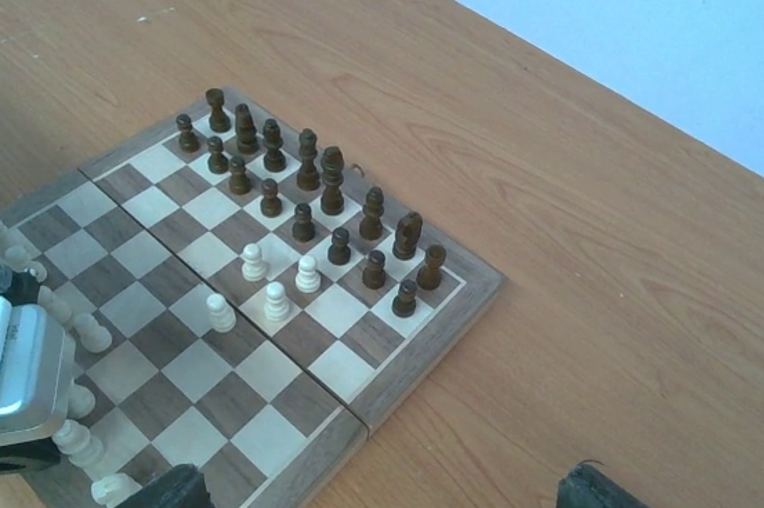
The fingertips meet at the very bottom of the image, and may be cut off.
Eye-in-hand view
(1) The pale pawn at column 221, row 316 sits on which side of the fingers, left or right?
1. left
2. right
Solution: 1.
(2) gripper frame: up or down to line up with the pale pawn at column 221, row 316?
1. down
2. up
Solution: 1.
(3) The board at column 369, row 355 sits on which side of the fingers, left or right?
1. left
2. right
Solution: 1.
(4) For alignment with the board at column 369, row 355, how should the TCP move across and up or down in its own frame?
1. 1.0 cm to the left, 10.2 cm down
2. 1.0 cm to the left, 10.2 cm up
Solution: 1.
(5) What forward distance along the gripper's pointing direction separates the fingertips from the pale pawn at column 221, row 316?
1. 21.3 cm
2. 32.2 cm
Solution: 1.
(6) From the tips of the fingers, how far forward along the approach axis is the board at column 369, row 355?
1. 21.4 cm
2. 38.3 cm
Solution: 1.
